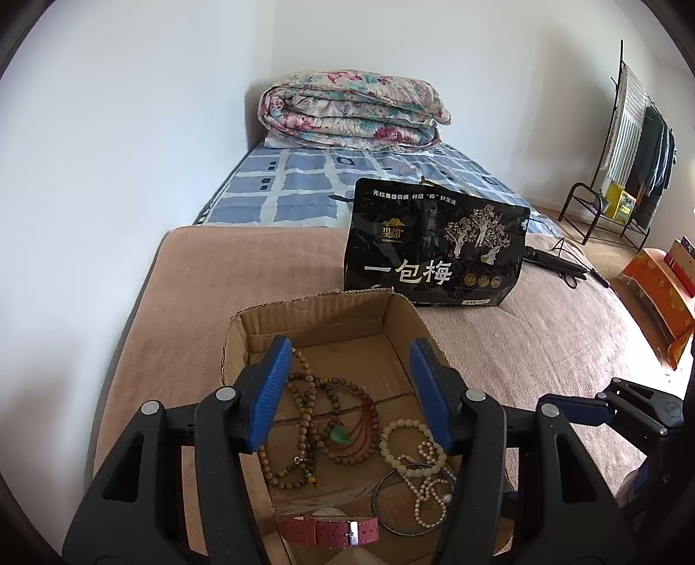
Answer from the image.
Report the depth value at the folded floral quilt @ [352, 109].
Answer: approximately 85.0 cm
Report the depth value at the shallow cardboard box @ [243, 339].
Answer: approximately 24.0 cm
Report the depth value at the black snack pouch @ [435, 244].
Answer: approximately 30.0 cm
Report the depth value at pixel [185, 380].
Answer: approximately 22.0 cm
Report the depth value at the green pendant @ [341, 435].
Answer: approximately 20.2 cm
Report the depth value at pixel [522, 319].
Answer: approximately 33.6 cm
